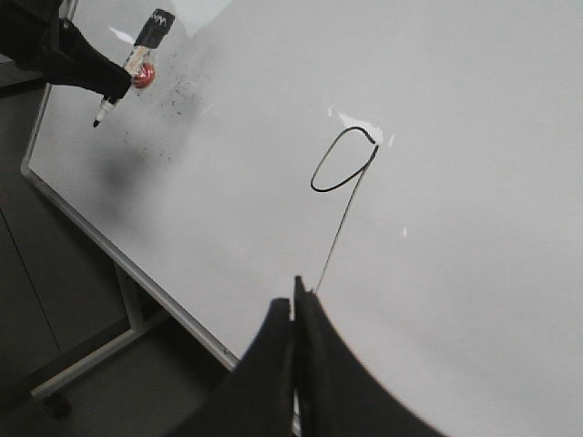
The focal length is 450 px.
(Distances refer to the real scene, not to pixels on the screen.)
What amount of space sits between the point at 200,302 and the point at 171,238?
0.099 metres

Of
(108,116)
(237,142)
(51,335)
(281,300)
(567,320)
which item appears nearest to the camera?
(281,300)

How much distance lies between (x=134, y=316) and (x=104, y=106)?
892 mm

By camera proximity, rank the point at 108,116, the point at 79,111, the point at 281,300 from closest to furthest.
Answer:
the point at 281,300, the point at 108,116, the point at 79,111

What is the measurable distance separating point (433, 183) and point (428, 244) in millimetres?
53

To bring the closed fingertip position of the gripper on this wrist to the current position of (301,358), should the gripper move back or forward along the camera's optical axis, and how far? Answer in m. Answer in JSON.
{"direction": "back", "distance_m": 0.028}

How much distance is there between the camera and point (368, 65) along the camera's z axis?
0.435 m

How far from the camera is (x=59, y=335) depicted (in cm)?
114.3

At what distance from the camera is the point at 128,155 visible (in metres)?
0.655

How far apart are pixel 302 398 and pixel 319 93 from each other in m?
0.409

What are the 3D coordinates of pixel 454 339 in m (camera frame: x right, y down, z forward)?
(0.137, 0.109, 0.374)

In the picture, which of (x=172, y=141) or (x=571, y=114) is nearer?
(x=571, y=114)

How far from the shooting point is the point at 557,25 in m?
0.345

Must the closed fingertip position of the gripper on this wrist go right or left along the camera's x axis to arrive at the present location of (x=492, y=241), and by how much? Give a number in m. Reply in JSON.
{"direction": "right", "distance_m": 0.160}

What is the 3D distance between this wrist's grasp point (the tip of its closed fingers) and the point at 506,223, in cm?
29.3

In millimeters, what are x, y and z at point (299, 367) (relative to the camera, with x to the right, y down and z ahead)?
(2, 32, 90)

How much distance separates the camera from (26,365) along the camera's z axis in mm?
1130

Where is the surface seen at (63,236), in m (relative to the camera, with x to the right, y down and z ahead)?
(-0.499, 0.063, 1.001)

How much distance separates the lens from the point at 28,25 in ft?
1.202

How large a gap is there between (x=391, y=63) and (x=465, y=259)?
19.1cm

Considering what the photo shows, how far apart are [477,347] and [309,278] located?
0.169 metres

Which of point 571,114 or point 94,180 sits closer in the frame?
point 571,114

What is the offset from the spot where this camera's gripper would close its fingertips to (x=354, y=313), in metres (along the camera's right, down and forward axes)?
(0.060, 0.069, 0.313)

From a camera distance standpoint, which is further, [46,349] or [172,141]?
[46,349]

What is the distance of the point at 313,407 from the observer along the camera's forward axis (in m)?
0.071

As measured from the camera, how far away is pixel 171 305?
0.578 meters

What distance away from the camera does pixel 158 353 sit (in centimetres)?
130.3
